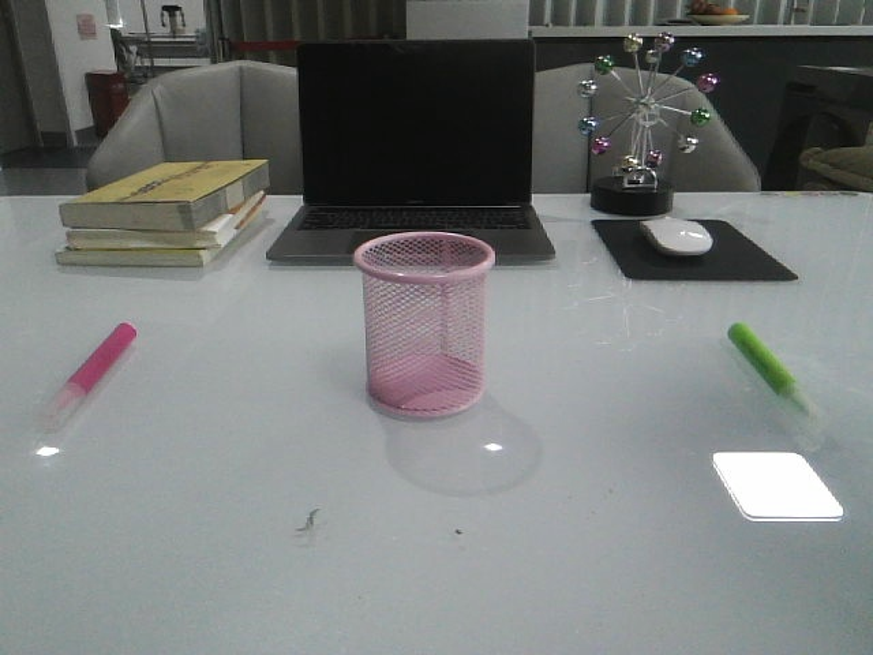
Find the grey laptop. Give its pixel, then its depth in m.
(394, 137), 0.866 m
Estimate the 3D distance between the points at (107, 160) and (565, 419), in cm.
99.9
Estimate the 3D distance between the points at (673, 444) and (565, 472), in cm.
7.5
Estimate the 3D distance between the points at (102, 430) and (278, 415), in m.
0.110
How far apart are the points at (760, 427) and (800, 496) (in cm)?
6.8
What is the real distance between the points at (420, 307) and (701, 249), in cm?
40.7
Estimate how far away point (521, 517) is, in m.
0.351
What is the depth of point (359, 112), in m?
0.862
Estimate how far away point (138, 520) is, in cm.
34.9
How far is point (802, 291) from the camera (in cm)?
62.9
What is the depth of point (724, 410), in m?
0.441
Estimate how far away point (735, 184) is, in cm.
100.6
